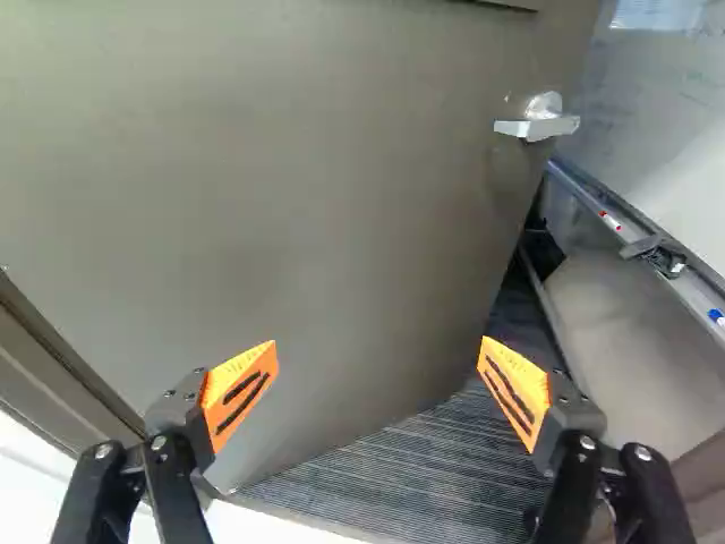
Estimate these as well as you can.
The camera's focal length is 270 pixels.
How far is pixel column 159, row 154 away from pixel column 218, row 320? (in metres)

About 0.271m, straight-line.

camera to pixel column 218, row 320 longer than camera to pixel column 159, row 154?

Yes

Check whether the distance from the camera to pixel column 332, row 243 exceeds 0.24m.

Yes

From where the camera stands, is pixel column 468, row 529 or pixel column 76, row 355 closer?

Pixel column 76, row 355 sits closer.

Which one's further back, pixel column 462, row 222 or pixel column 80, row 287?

I think pixel column 462, row 222.

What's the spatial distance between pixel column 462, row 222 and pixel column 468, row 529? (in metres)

Somewhere around 0.917m.

